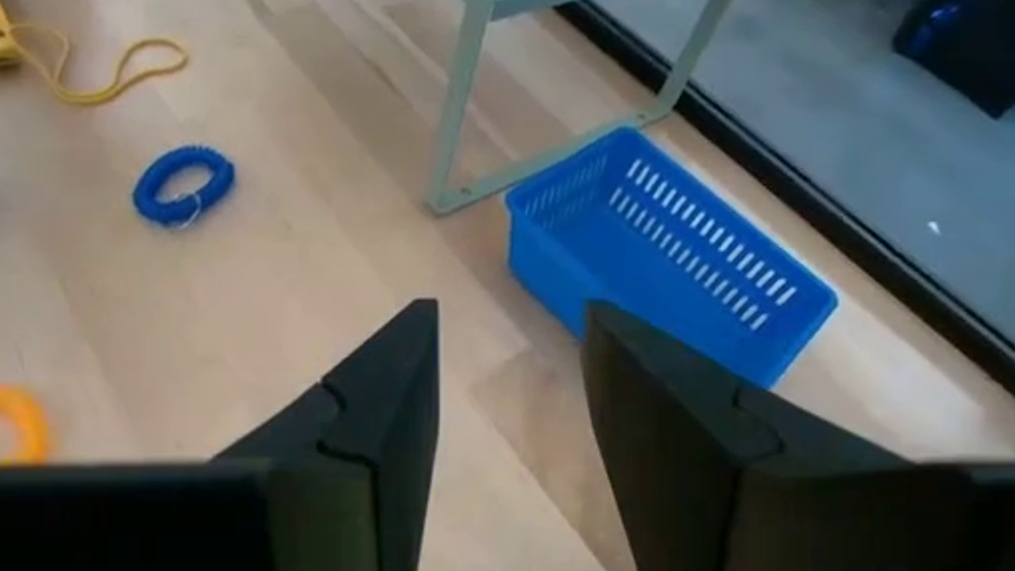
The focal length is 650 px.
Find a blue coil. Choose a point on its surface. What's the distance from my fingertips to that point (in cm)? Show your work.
Where the fingertips would meet: at (520, 329), depth ≈ 10.9 cm
Blue coil: at (172, 212), depth ≈ 35.4 cm
Ahead = object depth - fingertip depth = 35.4 - 10.9 = 24.5 cm
Right of the fingertips ≈ -16.6 cm
Down from the fingertips ≈ -2.2 cm
Straight-line distance = sqrt(ahead^2 + right^2 + down^2) = sqrt(24.5^2 + (-16.6)^2 + (-2.2)^2) = 29.7 cm
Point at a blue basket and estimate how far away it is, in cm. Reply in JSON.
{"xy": [626, 238], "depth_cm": 41.1}
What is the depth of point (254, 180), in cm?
38.7
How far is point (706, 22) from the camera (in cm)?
44.9
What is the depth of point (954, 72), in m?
2.408
